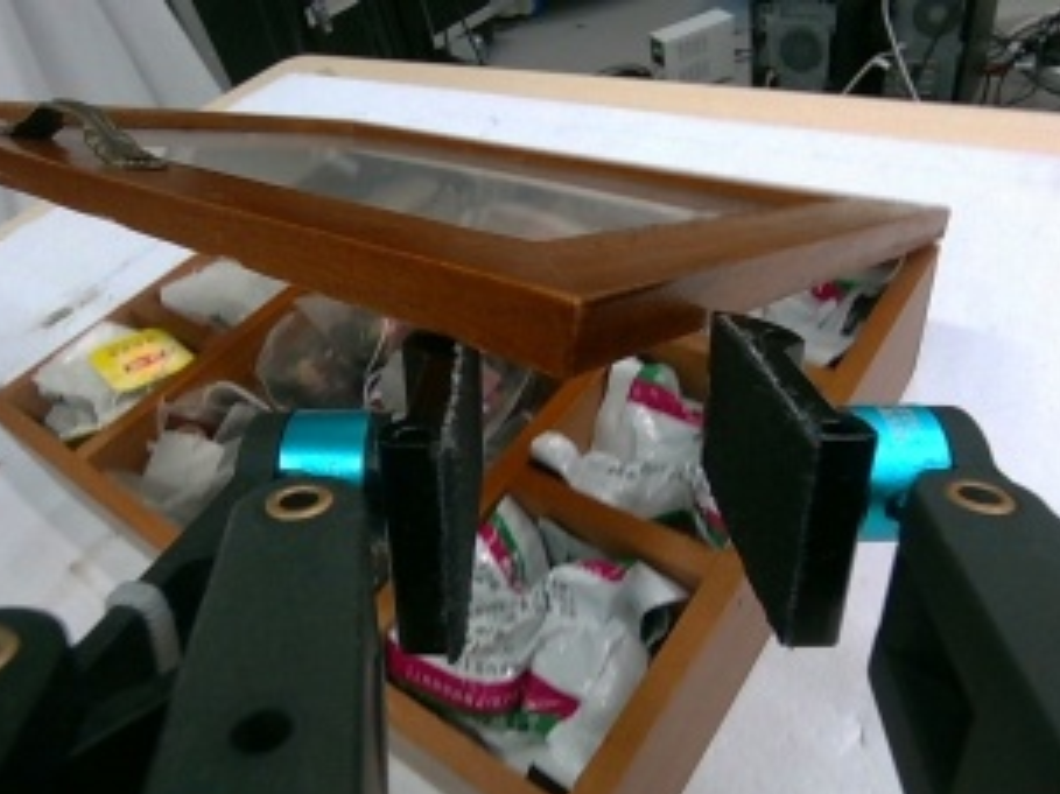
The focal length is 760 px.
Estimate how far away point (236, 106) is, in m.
0.59
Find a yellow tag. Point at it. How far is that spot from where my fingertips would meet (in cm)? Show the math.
Where the fingertips would meet: at (594, 463), depth ≈ 11.2 cm
Yellow tag: at (145, 358), depth ≈ 26.6 cm
Ahead = object depth - fingertip depth = 26.6 - 11.2 = 15.4 cm
Right of the fingertips ≈ -14.5 cm
Down from the fingertips ≈ -2.8 cm
Straight-line distance = sqrt(ahead^2 + right^2 + down^2) = sqrt(15.4^2 + (-14.5)^2 + (-2.8)^2) = 21.3 cm
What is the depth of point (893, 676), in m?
0.08
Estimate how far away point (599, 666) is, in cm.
15.5
